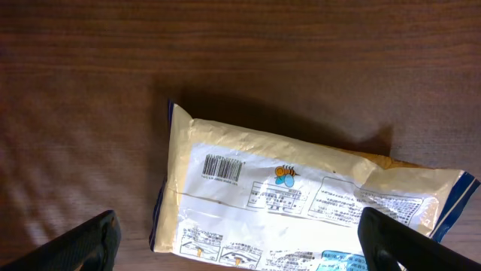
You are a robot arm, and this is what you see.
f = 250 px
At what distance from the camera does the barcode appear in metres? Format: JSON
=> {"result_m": 0.165}
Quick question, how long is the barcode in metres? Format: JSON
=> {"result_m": 0.025}
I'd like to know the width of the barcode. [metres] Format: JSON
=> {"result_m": 0.014}
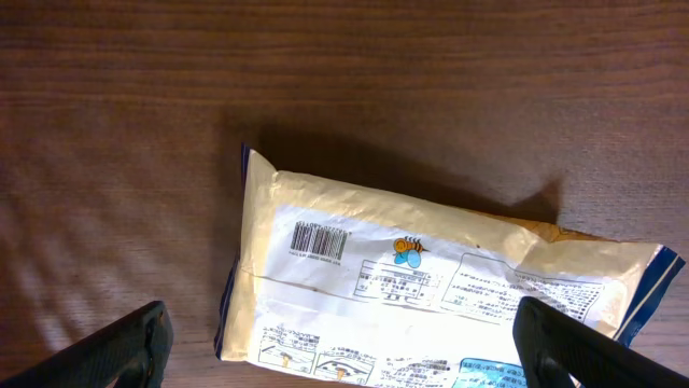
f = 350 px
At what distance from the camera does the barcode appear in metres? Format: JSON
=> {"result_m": 0.165}
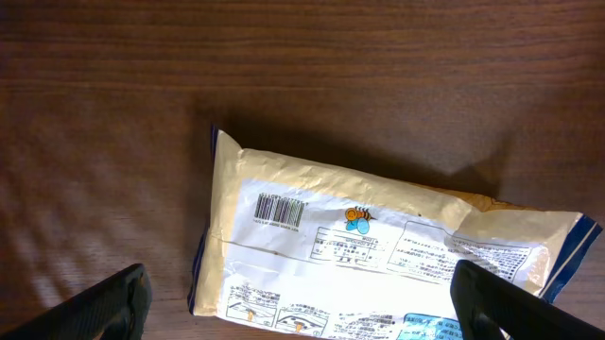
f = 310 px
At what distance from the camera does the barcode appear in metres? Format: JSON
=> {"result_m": 0.167}
